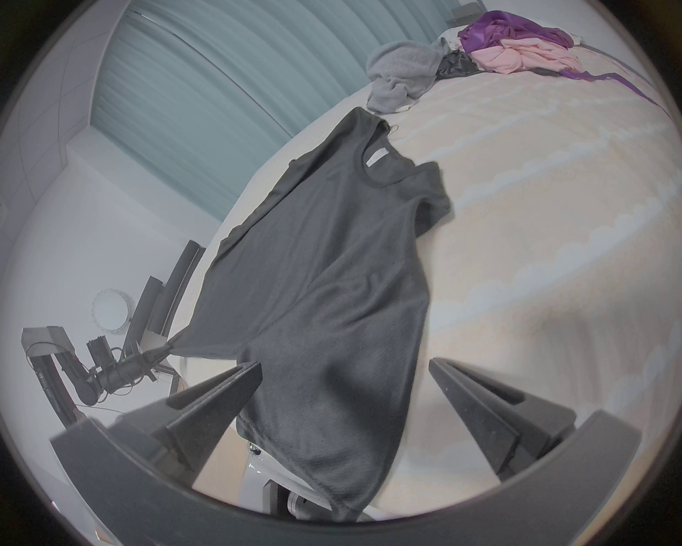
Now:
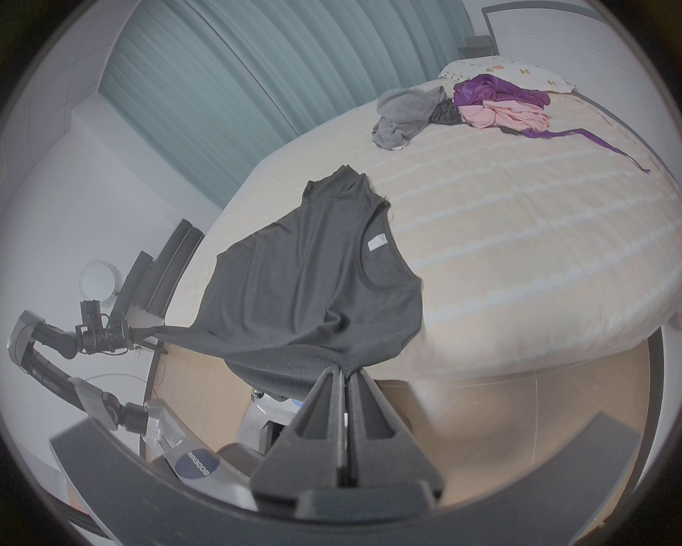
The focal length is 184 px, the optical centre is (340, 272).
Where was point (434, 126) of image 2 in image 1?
[445, 80]
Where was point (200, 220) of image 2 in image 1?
[207, 240]
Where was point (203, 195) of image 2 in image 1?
[207, 214]
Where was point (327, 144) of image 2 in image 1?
[318, 134]
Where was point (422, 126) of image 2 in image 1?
[429, 83]
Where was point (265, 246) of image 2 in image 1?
[237, 268]
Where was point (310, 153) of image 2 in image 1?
[300, 147]
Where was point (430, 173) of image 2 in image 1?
[465, 121]
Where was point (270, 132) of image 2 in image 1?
[263, 140]
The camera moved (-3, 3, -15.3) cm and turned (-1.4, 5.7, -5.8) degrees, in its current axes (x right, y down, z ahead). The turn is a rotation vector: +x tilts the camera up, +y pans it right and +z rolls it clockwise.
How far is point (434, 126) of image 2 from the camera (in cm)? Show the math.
Same point in image 1: (445, 80)
Lens distortion: too large to triangulate
Depth by eye ≈ 40.9 cm
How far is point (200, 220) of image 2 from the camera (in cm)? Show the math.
Same point in image 1: (207, 240)
Lens distortion: too large to triangulate
Depth by eye ≈ 207.8 cm
